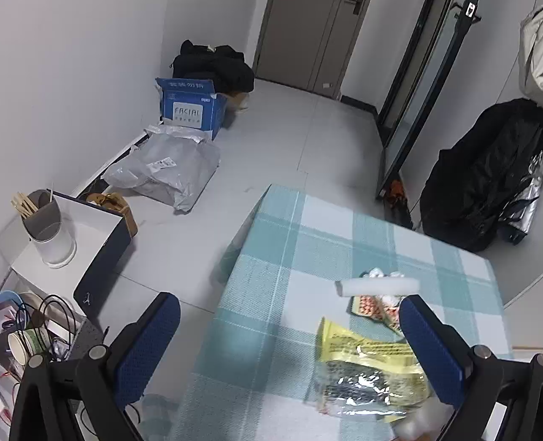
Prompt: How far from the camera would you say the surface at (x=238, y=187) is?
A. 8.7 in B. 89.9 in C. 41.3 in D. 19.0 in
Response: C. 41.3 in

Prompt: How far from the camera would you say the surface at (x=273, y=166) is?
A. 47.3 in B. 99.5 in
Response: A. 47.3 in

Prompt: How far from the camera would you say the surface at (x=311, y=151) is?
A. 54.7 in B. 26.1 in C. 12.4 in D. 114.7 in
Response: A. 54.7 in

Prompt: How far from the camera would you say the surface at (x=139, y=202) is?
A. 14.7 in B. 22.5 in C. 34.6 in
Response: C. 34.6 in

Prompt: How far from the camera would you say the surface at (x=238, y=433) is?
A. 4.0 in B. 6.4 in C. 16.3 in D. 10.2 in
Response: B. 6.4 in

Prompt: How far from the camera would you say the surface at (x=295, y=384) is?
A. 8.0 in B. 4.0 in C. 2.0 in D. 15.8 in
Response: A. 8.0 in

